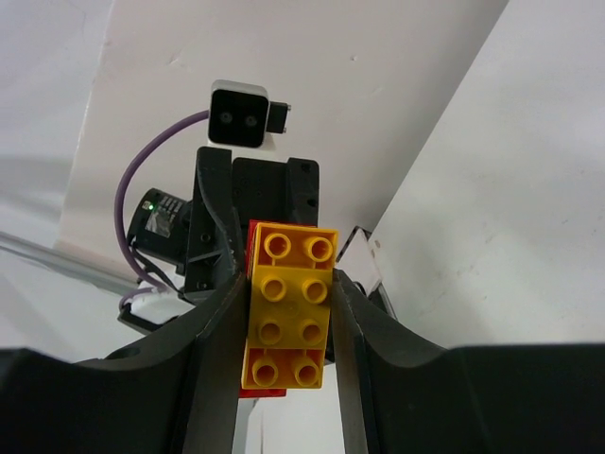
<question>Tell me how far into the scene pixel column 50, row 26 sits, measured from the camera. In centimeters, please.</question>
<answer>63.4 centimeters</answer>
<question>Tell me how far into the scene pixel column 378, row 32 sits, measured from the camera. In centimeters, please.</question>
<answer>61.6 centimeters</answer>
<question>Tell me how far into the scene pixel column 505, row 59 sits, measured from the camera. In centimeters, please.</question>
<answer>49.7 centimeters</answer>
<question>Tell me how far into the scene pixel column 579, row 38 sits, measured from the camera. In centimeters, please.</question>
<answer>38.1 centimeters</answer>
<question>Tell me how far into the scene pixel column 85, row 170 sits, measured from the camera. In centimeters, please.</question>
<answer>68.6 centimeters</answer>
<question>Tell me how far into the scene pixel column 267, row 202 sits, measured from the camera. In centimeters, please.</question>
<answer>26.3 centimeters</answer>
